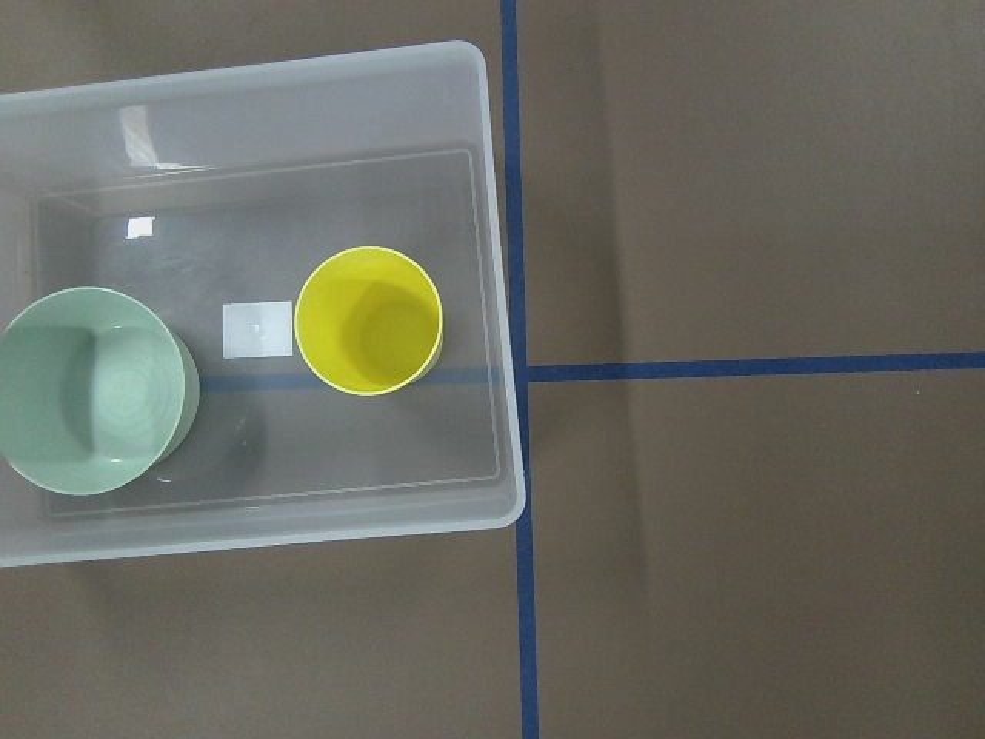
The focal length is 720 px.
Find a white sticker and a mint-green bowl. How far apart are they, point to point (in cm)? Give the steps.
White sticker: pixel (257, 330), depth ≈ 45.3 cm
Mint-green bowl: pixel (97, 377), depth ≈ 45.2 cm
Offset across the image ≈ 10.5 cm
Depth offset = 45.3 - 45.2 = 0.1 cm
Total distance = sqrt(offset across the image^2 + depth offset^2) = sqrt(10.5^2 + 0.1^2) = 10.5 cm
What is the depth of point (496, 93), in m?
0.456
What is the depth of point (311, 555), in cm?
44.1
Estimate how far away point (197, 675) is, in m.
0.439
